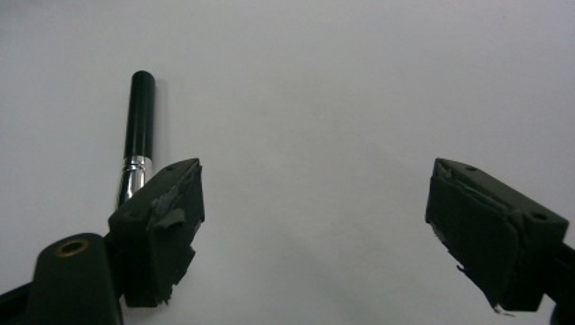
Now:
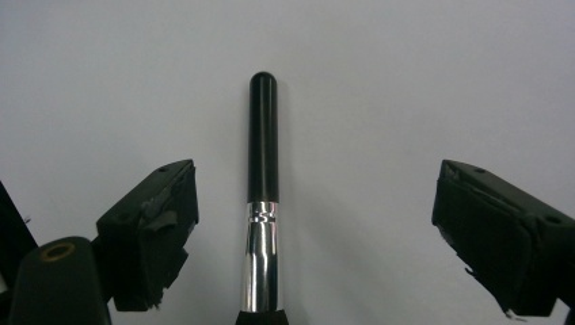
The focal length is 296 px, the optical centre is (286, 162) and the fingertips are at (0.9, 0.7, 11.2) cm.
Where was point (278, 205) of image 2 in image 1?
[150, 160]
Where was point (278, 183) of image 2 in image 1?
[150, 144]
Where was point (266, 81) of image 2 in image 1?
[144, 78]
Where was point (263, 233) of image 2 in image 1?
[133, 178]
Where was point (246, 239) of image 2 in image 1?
[120, 186]
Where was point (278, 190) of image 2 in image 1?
[152, 150]
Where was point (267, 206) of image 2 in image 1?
[137, 159]
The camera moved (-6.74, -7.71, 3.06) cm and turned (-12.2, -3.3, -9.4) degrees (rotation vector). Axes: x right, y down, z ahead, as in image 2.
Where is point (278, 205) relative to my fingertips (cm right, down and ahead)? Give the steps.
Match in image 1: (150, 160)
Lens distortion: small
With the camera's turn undone = (150, 160) rotated by (12.2, 3.3, 9.4) degrees = (173, 76)
Shift in y = 76 - 205 = -129 px
Pixels from centre = 76 - 162 = -86 px
Depth = (focal length × move down - pixels from centre × move ahead) / shift = (296 × (-7.71) - (-86) × 3.06) / (-129) = (-2282.16 - (-263.16)) / (-129) = -2019 / (-129) = 15.7 cm
Right of the camera = (x - centre x) × depth / focal length = (278 - 286) × 15.7 / 296 = -0.4 cm
Down from the camera = (y - centre y) × depth / focal length = (205 - 162) × 15.7 / 296 = 2.3 cm
Offset = (right, down, depth) - fingertips = (-0.4, 2.3, 15.7) - (0.9, 0.7, 11.2) = (-1.3, 1.6, 4.5) cm
If I closed now, would that point be between the fingertips? no
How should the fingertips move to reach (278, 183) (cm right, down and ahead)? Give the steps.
Match in image 1: (150, 144)
Lens distortion: small
With the camera's turn undone = (150, 144) rotated by (12.2, 3.3, 9.4) degrees = (175, 59)
Shift in y = 59 - 183 = -124 px
Pixels from centre = 59 - 162 = -103 px
Depth = (focal length × move down - pixels from centre × move ahead) / shift = (296 × (-7.71) - (-103) × 3.06) / (-124) = (-2282.16 - (-315.18)) / (-124) = -1966.98 / (-124) = 15.9 cm
Right of the camera = (x - centre x) × depth / focal length = (278 - 286) × 15.9 / 296 = -0.4 cm
Down from the camera = (y - centre y) × depth / focal length = (183 - 162) × 15.9 / 296 = 1.1 cm
Offset = (right, down, depth) - fingertips = (-0.4, 1.1, 15.9) - (0.9, 0.7, 11.2) = (-1.3, 0.4, 4.7) cm
If I closed now, would that point be between the fingertips? no
